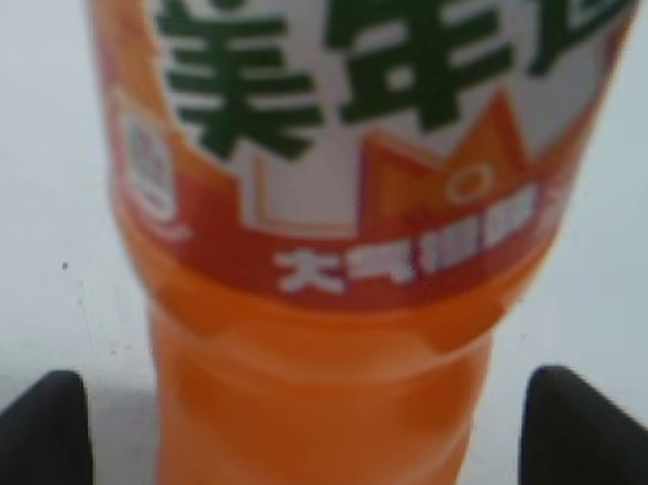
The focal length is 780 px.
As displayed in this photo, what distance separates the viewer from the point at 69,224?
0.237m

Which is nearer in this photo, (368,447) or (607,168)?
(368,447)

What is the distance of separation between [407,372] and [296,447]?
23mm

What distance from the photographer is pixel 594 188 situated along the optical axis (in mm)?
259

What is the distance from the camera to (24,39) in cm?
30.1

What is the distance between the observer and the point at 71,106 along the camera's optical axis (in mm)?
276

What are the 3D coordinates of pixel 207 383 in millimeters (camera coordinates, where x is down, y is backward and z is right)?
(19, -109, -16)

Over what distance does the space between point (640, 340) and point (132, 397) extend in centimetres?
13.5

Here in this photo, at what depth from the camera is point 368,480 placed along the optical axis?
0.115 metres

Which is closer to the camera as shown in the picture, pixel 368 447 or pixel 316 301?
pixel 316 301

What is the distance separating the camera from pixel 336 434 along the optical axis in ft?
0.344

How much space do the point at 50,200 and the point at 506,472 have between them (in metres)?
0.154

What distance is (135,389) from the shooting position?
19.6 centimetres

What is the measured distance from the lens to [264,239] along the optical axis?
0.258 feet

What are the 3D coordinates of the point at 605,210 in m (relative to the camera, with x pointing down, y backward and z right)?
(-0.010, -0.253, 0.088)

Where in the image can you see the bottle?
[336, 239]

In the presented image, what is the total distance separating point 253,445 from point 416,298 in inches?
1.65

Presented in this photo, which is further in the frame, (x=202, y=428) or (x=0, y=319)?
(x=0, y=319)
